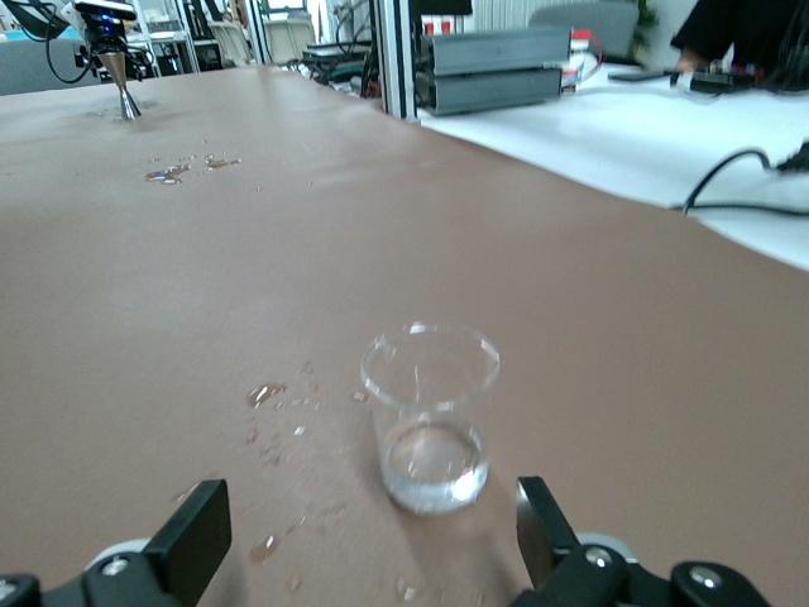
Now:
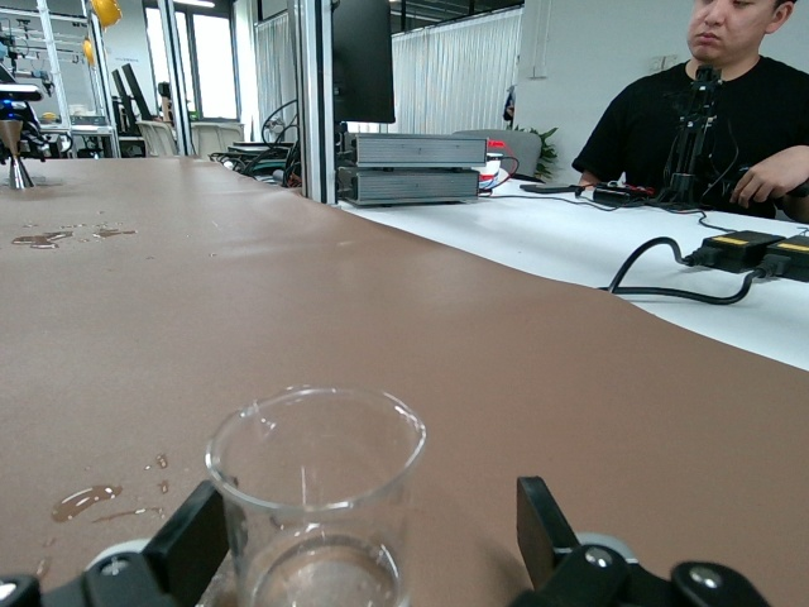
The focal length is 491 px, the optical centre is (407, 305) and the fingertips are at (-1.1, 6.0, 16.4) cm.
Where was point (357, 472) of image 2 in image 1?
[450, 379]
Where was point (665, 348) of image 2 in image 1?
[728, 271]
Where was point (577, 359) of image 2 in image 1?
[640, 283]
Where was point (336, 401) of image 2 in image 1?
[438, 335]
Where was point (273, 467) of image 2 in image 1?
[397, 377]
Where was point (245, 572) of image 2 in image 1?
[382, 441]
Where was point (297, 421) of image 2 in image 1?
[411, 349]
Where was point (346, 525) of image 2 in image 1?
[446, 415]
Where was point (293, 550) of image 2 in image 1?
[411, 429]
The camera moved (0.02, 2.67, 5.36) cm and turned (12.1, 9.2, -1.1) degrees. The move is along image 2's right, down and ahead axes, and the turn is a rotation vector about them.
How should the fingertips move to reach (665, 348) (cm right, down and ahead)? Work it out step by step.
Match in image 1: (728, 271)
Lens distortion: small
Without the rotation = (728, 271) rotated by (-12.1, -9.2, 1.1) degrees = (627, 379)
Shift in x = 627 - 665 = -38 px
Pixels from centre = 627 - 407 = 220 px
Depth = (focal length * move right - pixels from centre * move ahead) / shift = (491 * 0.02 - 220 * 5.36) / (-38) = (9.82 - 1179.2) / (-38) = -1169.38 / (-38) = 30.8 cm
Right of the camera = (x - centre x) * depth / focal length = (665 - 407) * 30.8 / 491 = 16.2 cm
Down from the camera = (y - centre y) * depth / focal length = (348 - 305) * 30.8 / 491 = 2.7 cm
From the fingertips = (right, down, depth) - fingertips = (16.2, 2.7, 30.8) - (-1.1, 6.0, 16.4) = (17.3, -3.3, 14.4) cm
If I closed now, would that point be between the fingertips? no
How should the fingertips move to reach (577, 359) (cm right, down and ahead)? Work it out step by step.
Match in image 1: (640, 283)
Lens distortion: small
Without the rotation = (640, 283) rotated by (-12.1, -9.2, 1.1) degrees = (551, 389)
Shift in y = 389 - 359 = 30 px
Pixels from centre = 389 - 305 = 84 px
Depth = (focal length * move down - pixels from centre * move ahead) / shift = (491 * 2.67 - 84 * 5.36) / 30 = (1310.97 - 450.24) / 30 = 860.73 / 30 = 28.7 cm
Right of the camera = (x - centre x) * depth / focal length = (577 - 407) * 28.7 / 491 = 9.9 cm
Down from the camera = (y - centre y) * depth / focal length = (359 - 305) * 28.7 / 491 = 3.2 cm
From the fingertips = (right, down, depth) - fingertips = (9.9, 3.2, 28.7) - (-1.1, 6.0, 16.4) = (11.0, -2.8, 12.3) cm
If I closed now, would that point be between the fingertips? no
